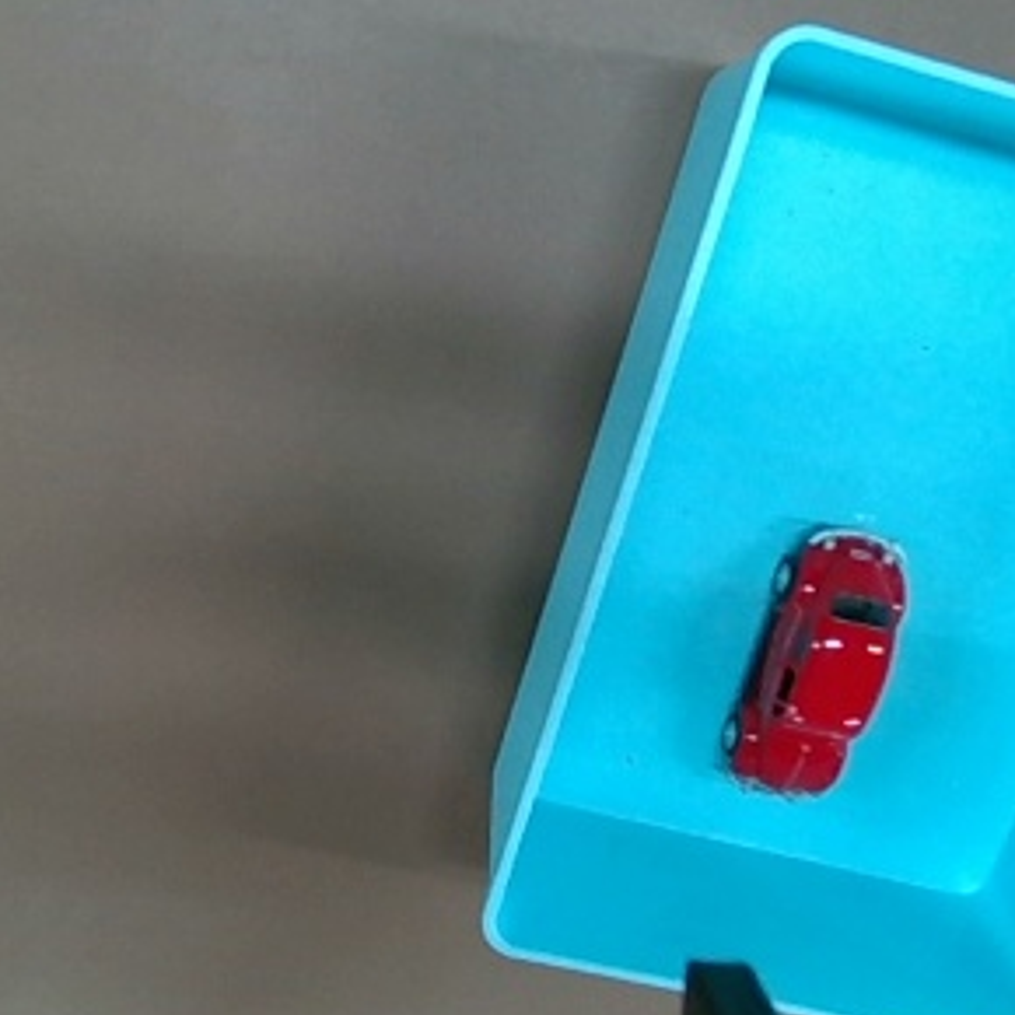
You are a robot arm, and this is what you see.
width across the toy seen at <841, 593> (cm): 5
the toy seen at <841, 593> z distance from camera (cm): 51
